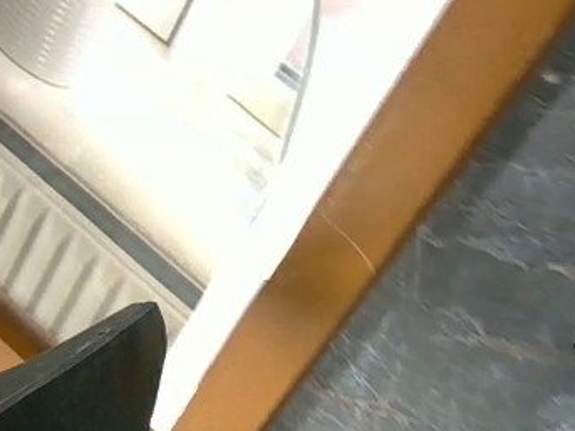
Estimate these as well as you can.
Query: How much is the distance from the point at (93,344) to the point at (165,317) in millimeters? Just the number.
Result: 89
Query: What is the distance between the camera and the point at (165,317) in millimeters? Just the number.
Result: 208
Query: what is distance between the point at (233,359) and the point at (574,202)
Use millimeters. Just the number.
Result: 93
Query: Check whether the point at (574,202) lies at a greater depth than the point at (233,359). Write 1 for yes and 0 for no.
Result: 0
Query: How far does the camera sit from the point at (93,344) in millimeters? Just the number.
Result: 120
